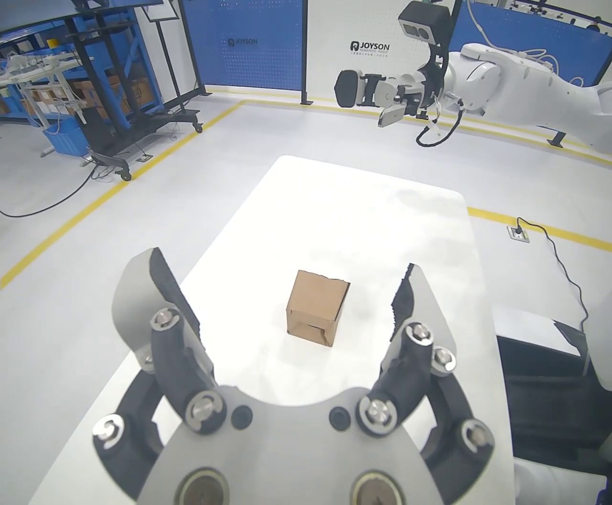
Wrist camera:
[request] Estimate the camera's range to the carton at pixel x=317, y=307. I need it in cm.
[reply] ~32.9 centimeters
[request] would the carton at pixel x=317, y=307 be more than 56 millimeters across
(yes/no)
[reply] yes
